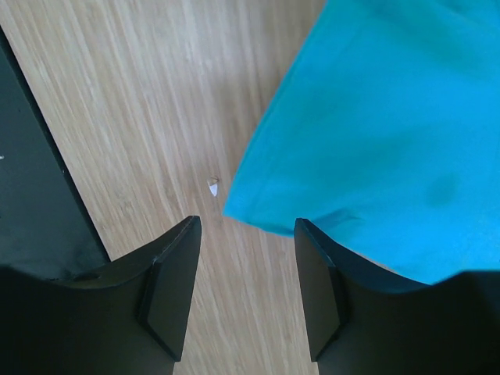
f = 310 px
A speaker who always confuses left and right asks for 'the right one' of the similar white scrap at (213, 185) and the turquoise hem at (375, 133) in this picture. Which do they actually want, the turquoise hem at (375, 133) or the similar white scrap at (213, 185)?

the similar white scrap

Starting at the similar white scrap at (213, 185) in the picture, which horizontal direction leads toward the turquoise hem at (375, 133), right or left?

right

